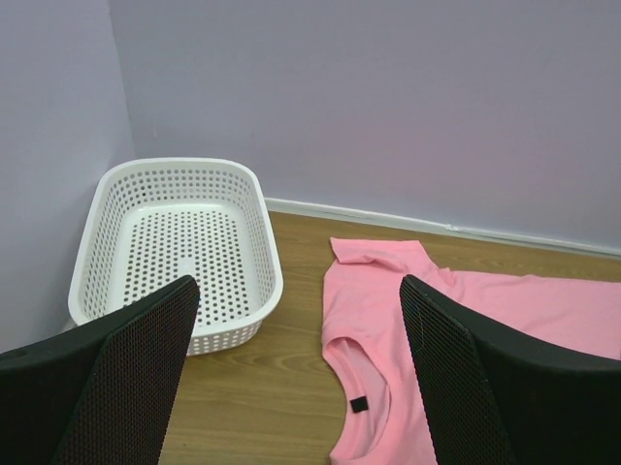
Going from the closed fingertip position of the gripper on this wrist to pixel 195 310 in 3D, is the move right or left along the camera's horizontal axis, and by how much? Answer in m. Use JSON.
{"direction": "left", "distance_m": 0.041}

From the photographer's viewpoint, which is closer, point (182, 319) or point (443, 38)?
point (182, 319)

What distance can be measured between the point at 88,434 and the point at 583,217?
917 millimetres

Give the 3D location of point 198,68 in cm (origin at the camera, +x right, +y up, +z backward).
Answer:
(-18.2, 26.9, -59.7)

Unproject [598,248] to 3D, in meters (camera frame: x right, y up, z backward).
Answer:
(0.609, -0.023, -0.803)

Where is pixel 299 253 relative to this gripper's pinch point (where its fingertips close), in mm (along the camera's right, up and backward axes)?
(-18, -10, -493)

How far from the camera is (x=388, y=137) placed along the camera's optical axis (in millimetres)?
666

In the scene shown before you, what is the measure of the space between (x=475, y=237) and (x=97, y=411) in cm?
79.1

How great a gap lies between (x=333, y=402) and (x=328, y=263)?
23.8cm

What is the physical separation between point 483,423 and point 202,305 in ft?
1.602

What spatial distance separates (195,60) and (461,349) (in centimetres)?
62.4

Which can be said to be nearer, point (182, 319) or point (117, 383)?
point (117, 383)

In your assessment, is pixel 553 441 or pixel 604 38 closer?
pixel 553 441

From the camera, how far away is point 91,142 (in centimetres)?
53.8

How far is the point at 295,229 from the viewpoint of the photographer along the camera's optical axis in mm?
687

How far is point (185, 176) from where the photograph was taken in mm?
653

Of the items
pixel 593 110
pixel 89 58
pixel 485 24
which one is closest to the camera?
pixel 89 58

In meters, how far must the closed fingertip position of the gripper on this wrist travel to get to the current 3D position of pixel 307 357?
0.376

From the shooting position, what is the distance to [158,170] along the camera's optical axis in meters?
0.634

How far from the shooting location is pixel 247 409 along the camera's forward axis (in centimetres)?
43.6

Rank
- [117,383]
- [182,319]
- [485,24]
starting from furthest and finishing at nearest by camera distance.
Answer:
[485,24]
[182,319]
[117,383]

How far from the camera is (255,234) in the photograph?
598 millimetres

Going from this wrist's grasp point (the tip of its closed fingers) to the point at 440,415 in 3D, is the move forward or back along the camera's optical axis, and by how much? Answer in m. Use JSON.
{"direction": "back", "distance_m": 0.042}

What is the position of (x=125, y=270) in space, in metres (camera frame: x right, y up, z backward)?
(-0.273, -0.048, -0.550)

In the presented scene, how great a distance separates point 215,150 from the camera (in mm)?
693

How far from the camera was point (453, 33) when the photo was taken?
1.817 feet

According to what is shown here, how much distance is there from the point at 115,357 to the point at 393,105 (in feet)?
2.033
